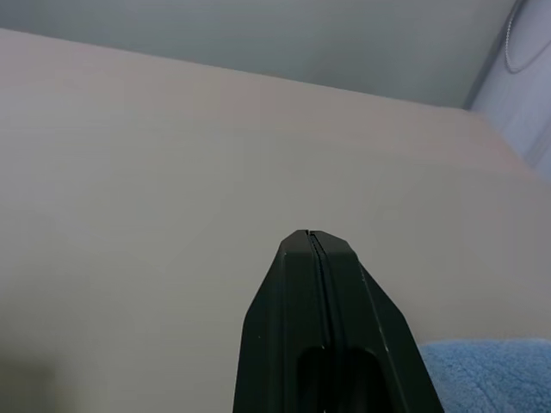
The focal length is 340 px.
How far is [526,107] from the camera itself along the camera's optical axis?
2.020 feet

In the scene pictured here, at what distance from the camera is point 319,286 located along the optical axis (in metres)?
0.068

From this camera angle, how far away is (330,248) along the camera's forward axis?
0.259 ft

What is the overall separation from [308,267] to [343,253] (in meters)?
0.010

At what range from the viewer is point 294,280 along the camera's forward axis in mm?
68

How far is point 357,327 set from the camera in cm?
6.1

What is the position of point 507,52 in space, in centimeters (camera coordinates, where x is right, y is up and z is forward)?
(47.8, 31.1, 67.7)

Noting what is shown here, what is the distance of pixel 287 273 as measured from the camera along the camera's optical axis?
7.0 cm

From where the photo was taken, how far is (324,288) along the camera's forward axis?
0.068m

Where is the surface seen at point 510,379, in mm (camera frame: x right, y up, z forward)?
(87, -63, 122)

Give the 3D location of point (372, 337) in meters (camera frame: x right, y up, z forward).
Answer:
(0.018, -0.023, 0.060)

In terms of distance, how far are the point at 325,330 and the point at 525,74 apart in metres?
0.779

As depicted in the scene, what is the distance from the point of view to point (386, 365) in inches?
2.24

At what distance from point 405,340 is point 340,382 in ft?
0.046

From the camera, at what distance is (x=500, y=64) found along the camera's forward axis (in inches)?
27.34

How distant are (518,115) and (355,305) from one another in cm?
75.2
